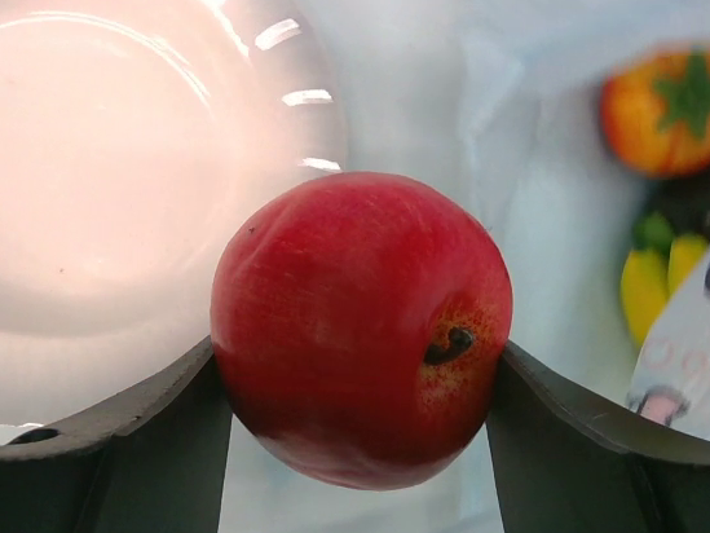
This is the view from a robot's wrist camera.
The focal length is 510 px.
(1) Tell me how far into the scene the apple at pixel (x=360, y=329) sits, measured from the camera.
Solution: 10 centimetres, roughly.
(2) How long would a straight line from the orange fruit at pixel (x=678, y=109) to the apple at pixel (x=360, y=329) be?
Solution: Around 27 centimetres, point to point.
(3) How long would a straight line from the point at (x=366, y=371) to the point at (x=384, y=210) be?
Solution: I get 3 centimetres.
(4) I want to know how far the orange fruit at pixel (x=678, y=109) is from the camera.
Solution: Roughly 28 centimetres.
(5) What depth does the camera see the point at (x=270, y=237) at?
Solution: Depth: 11 centimetres.
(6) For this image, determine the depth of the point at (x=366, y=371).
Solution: It's 10 centimetres away.
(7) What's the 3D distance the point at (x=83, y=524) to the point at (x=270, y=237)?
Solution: About 6 centimetres, straight-line.
